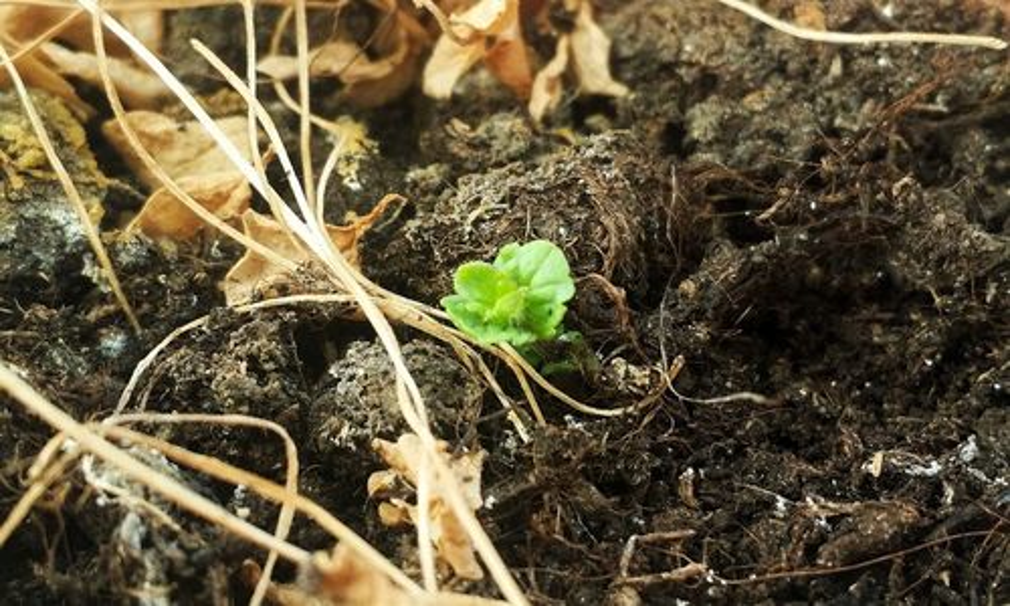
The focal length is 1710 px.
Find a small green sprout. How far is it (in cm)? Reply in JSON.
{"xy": [514, 295], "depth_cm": 21.2}
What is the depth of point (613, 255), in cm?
22.1
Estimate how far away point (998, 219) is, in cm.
23.6
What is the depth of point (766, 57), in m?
0.254
